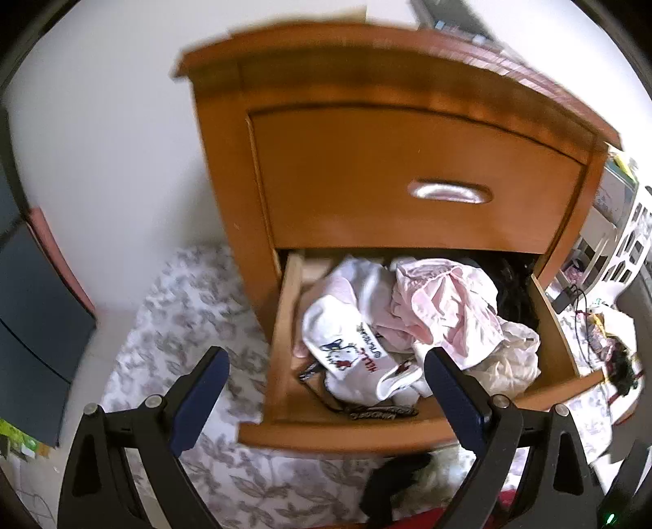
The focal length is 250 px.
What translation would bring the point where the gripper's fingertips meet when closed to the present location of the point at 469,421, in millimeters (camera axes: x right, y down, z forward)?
(50, 15, -65)

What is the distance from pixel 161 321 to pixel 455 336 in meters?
0.641

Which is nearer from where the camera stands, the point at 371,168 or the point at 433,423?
the point at 433,423

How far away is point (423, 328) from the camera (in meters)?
0.229

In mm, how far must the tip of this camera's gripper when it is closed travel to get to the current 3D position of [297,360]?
165

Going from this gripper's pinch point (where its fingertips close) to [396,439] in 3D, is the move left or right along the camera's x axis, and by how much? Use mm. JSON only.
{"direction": "right", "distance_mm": 49}

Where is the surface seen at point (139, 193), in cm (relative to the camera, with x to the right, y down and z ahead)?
(-61.8, -28.8, 62.8)

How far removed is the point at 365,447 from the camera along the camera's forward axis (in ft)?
0.456

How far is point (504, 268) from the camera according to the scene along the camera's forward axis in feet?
0.996

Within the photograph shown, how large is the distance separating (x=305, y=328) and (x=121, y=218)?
36.08 inches

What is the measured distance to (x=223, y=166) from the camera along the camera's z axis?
199 millimetres

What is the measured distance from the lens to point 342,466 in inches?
12.94

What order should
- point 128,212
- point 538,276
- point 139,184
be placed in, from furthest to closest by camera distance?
point 128,212 → point 139,184 → point 538,276

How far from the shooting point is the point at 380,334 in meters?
0.285

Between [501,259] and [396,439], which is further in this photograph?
[501,259]

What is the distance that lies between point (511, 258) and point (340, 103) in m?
0.319

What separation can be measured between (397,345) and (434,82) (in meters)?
0.265

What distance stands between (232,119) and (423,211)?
20.3cm

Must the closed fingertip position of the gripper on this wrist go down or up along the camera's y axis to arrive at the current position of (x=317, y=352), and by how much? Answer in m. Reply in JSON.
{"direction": "down", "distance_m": 0.040}

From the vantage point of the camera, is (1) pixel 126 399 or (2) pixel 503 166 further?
(1) pixel 126 399

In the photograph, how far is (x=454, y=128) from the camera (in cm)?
17.0

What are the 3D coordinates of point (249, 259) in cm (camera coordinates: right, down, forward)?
(-8.9, -2.4, 28.2)

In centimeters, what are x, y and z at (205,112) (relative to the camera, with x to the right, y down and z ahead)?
(-10.2, -14.3, 15.9)

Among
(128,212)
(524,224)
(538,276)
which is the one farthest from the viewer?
(128,212)

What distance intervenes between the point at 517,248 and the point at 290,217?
0.962 feet

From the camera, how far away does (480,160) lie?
188 millimetres

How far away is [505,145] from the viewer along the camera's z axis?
0.560ft
